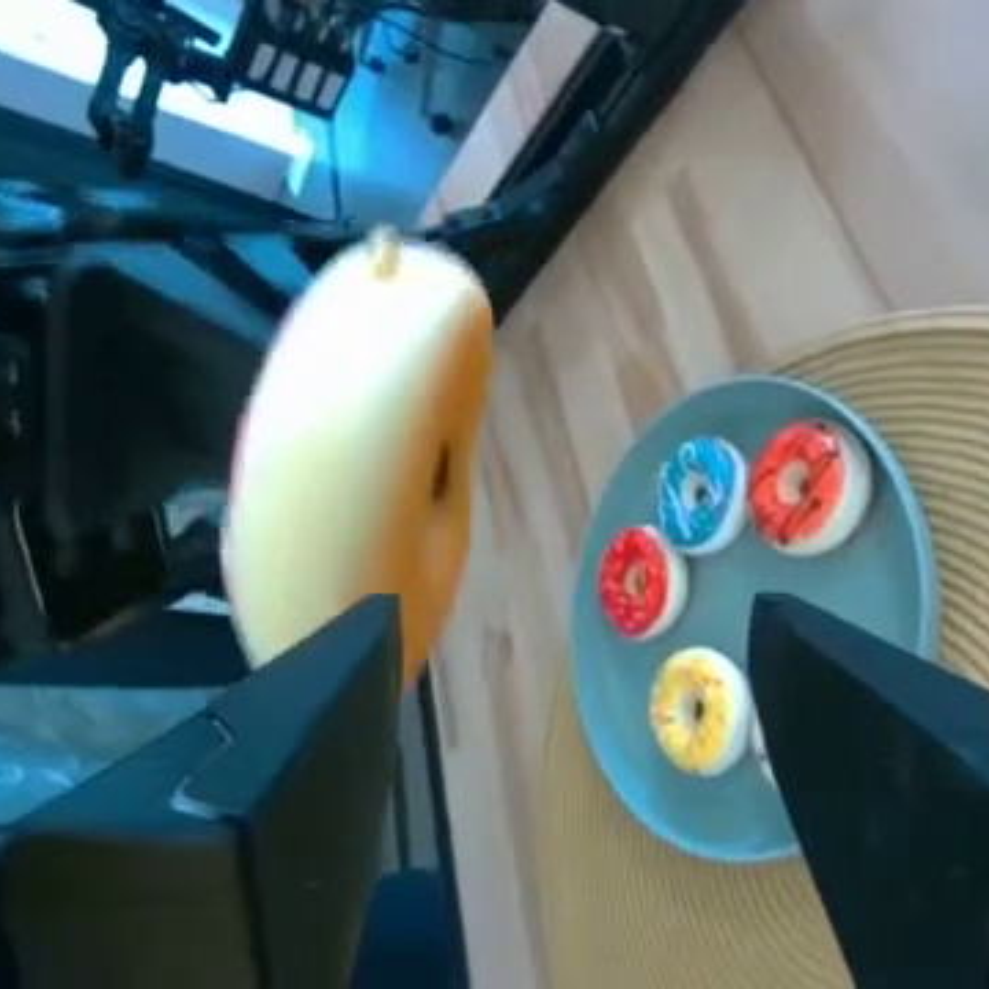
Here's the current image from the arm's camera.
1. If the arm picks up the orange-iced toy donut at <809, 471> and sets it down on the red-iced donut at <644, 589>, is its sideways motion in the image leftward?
yes
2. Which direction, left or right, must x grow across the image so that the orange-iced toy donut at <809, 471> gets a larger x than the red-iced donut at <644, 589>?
right
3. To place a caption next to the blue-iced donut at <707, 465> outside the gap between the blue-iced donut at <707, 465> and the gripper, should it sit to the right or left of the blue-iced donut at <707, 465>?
right
